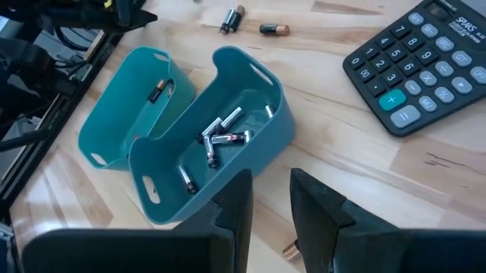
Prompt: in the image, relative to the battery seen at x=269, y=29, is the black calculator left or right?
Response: right

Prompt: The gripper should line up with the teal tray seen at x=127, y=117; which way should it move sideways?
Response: left

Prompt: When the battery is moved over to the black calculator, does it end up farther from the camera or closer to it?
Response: closer

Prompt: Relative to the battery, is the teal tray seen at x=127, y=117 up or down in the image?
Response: down

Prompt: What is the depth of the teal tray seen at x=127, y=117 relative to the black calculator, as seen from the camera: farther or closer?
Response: farther

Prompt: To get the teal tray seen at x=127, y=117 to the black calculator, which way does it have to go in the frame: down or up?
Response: up

